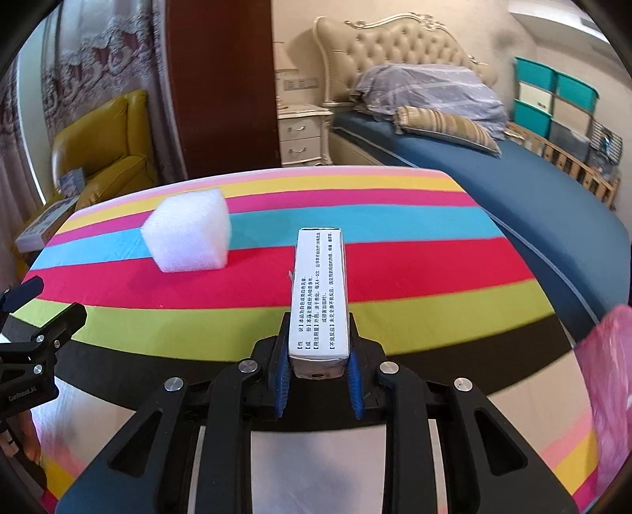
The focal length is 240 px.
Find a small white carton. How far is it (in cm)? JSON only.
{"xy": [319, 318], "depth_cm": 10.2}
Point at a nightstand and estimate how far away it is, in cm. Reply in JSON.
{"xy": [303, 125], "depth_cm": 133.5}
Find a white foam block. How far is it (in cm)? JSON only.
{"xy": [187, 231], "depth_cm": 17.0}
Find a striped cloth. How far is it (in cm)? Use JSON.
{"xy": [439, 288], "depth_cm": 18.1}
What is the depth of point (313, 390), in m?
0.128
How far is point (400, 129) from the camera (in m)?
1.009
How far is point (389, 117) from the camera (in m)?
1.188
